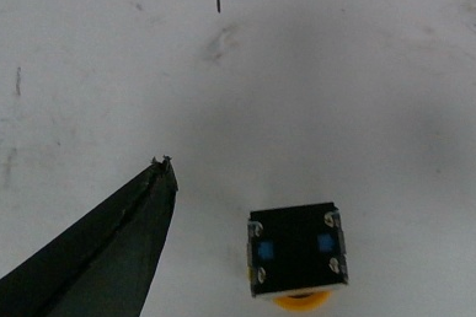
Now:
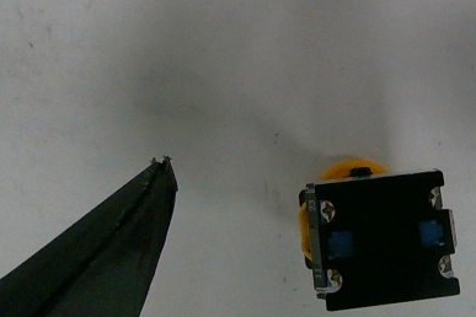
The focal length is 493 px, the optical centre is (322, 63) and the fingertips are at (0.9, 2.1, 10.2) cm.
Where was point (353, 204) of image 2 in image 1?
[275, 223]
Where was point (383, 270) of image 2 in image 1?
[292, 268]
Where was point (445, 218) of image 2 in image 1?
[335, 232]
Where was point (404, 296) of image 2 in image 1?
[307, 285]
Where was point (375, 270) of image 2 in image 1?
[287, 268]
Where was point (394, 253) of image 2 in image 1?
[300, 256]
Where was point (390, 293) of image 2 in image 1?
[297, 282]
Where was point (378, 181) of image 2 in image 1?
[292, 208]
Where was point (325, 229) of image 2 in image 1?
[256, 240]
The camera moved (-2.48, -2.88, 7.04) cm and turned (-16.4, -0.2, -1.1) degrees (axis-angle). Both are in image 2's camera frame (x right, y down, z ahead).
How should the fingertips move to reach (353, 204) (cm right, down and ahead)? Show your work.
Same point in image 1: (275, 223)
Lens distortion: small
Without the rotation = (275, 223) rotated by (16.4, 0.2, 1.1) degrees = (277, 76)
Disparity in y = 76 - 204 = -128 px
Pixels from centre = 76 - 63 = 13 px
Depth = (focal length * move down - pixels from centre * move ahead) / disparity = (493 * (-2.88) - 13 * 7.04) / (-128) = (-1419.84 - 91.52) / (-128) = -1511.36 / (-128) = 11.8 cm
Right of the camera = (x - centre x) * depth / focal length = (353 - 322) * 11.8 / 493 = 0.7 cm
Down from the camera = (y - centre y) * depth / focal length = (204 - 63) * 11.8 / 493 = 3.4 cm
From the fingertips = (right, down, depth) - fingertips = (0.7, 3.4, 11.8) - (0.9, 2.1, 10.2) = (-0.2, 1.3, 1.6) cm
Between the fingers? no
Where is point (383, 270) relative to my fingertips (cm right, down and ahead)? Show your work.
Same point in image 1: (292, 268)
Lens distortion: small
Without the rotation = (292, 268) rotated by (16.4, 0.2, 1.1) degrees = (293, 116)
Disparity in y = 116 - 270 = -154 px
Pixels from centre = 116 - 63 = 53 px
Depth = (focal length * move down - pixels from centre * move ahead) / disparity = (493 * (-2.88) - 53 * 7.04) / (-154) = (-1419.84 - 373.12) / (-154) = -1792.96 / (-154) = 11.6 cm
Right of the camera = (x - centre x) * depth / focal length = (383 - 322) * 11.6 / 493 = 1.4 cm
Down from the camera = (y - centre y) * depth / focal length = (270 - 63) * 11.6 / 493 = 4.9 cm
From the fingertips = (right, down, depth) - fingertips = (1.4, 4.9, 11.6) - (0.9, 2.1, 10.2) = (0.5, 2.8, 1.4) cm
Between the fingers? no
